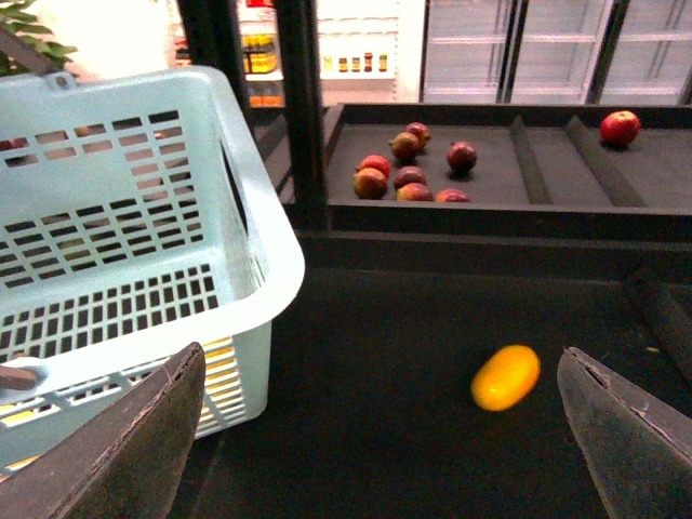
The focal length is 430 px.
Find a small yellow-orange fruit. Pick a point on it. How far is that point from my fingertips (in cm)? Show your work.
Where the fingertips would meet: pixel (380, 361), depth ~ 10.0 cm
Small yellow-orange fruit: pixel (506, 376), depth ~ 53.3 cm
Ahead = object depth - fingertip depth = 53.3 - 10.0 = 43.3 cm
Right of the fingertips ~ 19.1 cm
Down from the fingertips ~ 11.7 cm
Total distance = sqrt(ahead**2 + right**2 + down**2) = sqrt(43.3**2 + 19.1**2 + 11.7**2) = 48.8 cm
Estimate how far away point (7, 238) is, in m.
0.395
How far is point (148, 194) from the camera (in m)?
0.424
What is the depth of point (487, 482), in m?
0.478
